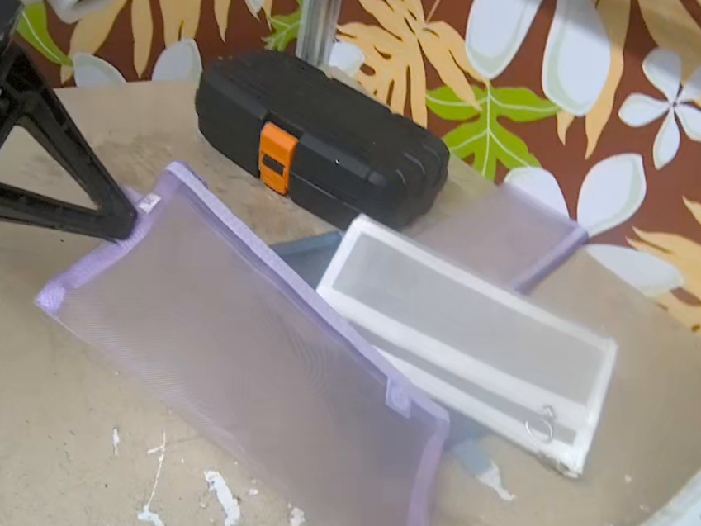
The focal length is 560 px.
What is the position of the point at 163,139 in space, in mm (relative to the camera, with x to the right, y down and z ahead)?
(-189, -113, 582)

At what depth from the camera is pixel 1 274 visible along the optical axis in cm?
39.3

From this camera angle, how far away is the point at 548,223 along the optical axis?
2.065 feet

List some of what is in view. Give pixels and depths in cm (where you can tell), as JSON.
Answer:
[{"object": "white mesh pouch", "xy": [474, 332]}, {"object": "black case", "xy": [317, 138], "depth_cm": 51.4}]

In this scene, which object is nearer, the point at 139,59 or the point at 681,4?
the point at 681,4

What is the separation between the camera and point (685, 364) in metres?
0.509

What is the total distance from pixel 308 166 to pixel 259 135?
0.058 meters

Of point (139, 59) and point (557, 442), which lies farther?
point (139, 59)

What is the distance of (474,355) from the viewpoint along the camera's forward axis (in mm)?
391

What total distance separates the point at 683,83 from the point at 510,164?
19.5cm

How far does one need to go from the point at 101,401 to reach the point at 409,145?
1.144 feet

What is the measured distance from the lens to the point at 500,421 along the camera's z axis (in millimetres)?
362

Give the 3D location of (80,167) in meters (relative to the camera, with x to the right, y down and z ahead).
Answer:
(-0.119, -0.038, 0.252)

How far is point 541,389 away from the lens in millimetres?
377

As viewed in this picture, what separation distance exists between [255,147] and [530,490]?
0.371m

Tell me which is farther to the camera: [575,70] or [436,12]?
[436,12]

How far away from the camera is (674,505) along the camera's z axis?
0.286 m

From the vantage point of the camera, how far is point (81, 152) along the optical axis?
0.251 m
